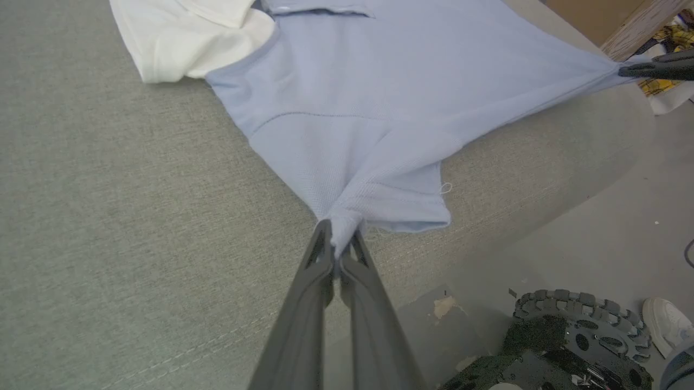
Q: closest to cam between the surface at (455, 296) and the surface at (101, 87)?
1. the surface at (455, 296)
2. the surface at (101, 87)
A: 2
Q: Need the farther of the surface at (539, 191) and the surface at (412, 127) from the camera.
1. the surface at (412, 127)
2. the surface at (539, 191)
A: 2
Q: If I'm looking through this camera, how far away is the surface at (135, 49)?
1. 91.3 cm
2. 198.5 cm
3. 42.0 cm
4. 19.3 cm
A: 4
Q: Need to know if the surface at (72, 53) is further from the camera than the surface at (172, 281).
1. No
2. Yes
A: 2
